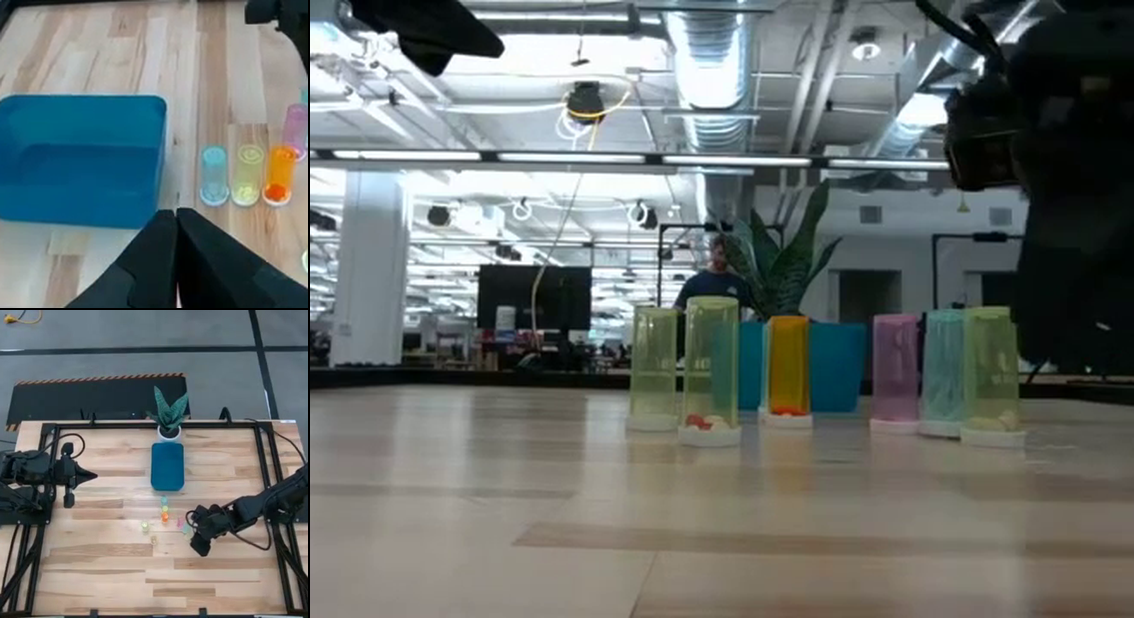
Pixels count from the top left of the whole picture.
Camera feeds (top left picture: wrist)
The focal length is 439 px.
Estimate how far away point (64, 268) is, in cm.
39.7
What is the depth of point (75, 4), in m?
0.734
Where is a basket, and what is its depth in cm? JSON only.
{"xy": [65, 156], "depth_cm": 49.1}
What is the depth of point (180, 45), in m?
0.617
